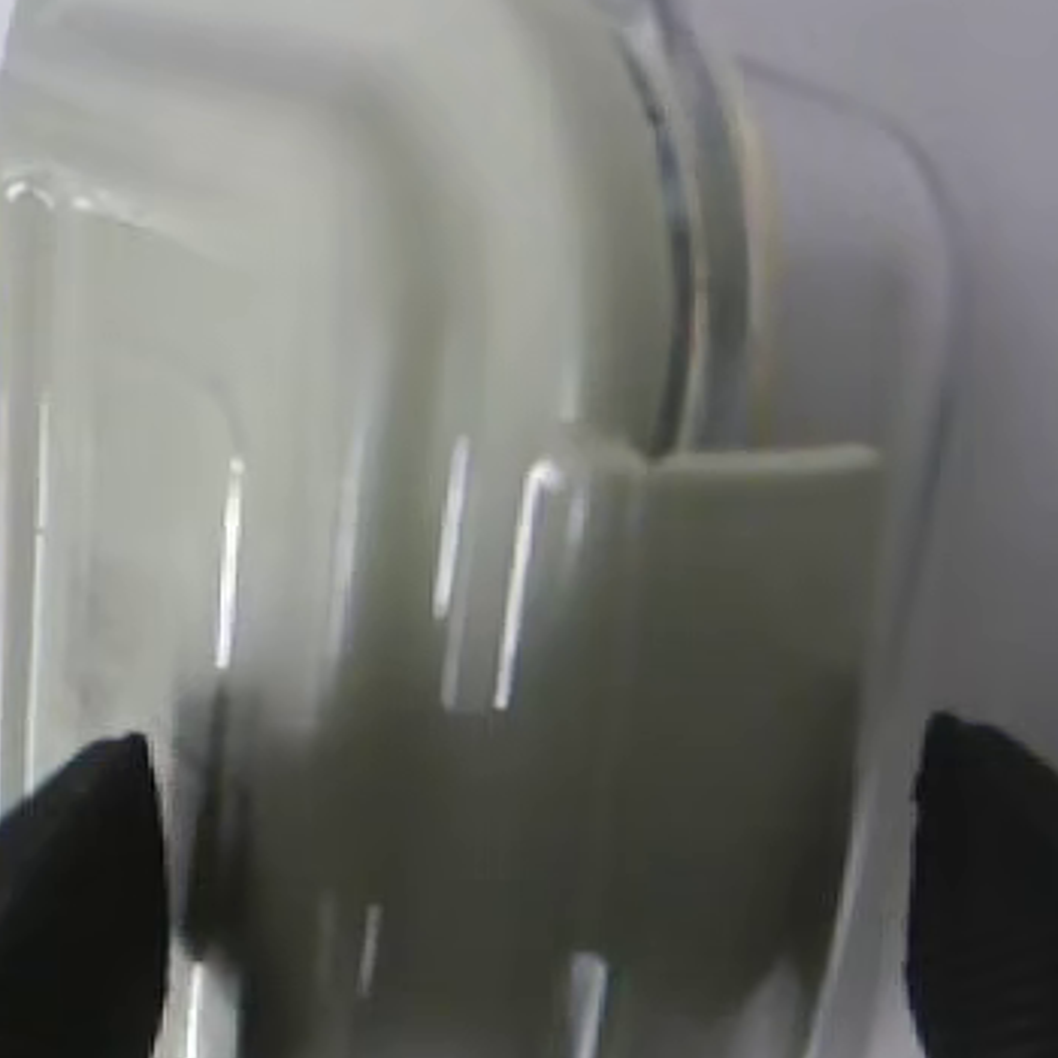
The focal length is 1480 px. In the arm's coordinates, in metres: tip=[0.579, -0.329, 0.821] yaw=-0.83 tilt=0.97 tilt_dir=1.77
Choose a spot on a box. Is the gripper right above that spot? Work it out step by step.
Box: pixel (448, 606)
Spot straight below the gripper: (534, 830)
Gap right in the picture ~ 0.021 m (measured parallel to the ground, though from here the point appears left of the landing spot)
Gap up in the picture ~ 0.020 m
Picture right, in the arm's axes = (cos(yaw), sin(yaw)) = (cos(-0.83), sin(-0.83)) = (0.675, -0.738)
Picture up, in the arm's axes = (-sin(yaw), cos(yaw)) = (0.738, 0.675)
Move = gap right * picture right + gap up * picture up = 0.021 * (0.675, -0.738) + 0.020 * (0.738, 0.675) = (0.029, -0.002) m
New position = tip + move = (0.579, -0.329) + (0.029, -0.002) = (0.608, -0.331) m
Length of the move = sqrt(0.029**2 + (-0.002)**2) = 0.029 m
Lined up (within 0.02 m)? 0.029 >= 0.02, so no
